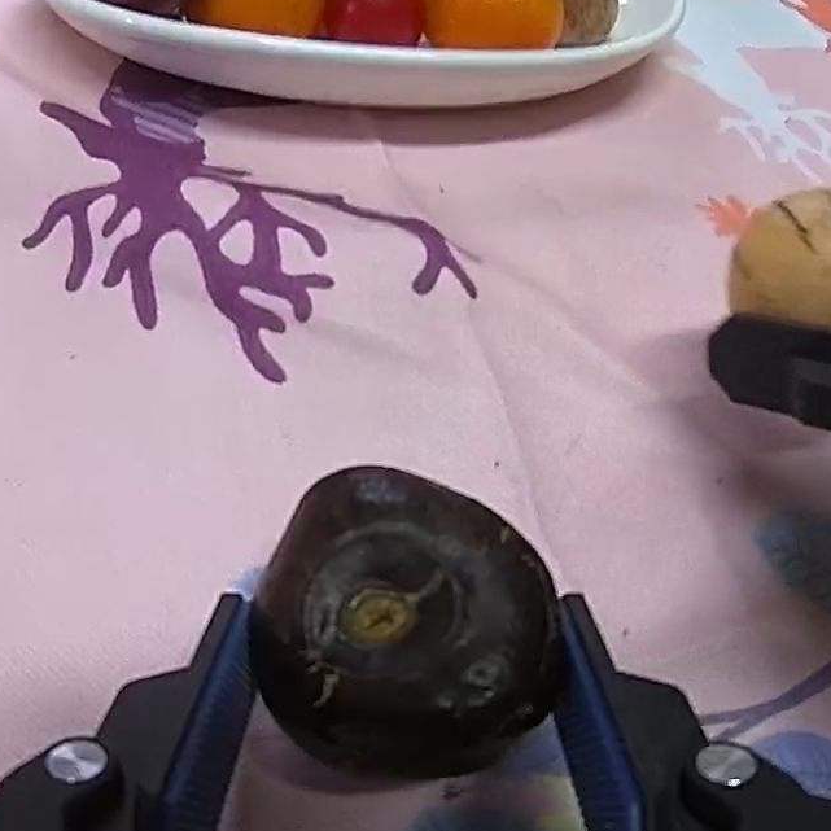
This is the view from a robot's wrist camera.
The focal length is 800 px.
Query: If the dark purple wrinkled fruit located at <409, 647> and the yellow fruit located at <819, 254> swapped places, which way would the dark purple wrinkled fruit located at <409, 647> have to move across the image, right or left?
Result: right
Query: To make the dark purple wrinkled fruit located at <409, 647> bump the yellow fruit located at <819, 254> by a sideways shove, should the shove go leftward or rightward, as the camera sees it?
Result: rightward
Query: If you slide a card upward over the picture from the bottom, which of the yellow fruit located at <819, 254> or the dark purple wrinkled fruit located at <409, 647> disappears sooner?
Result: the dark purple wrinkled fruit
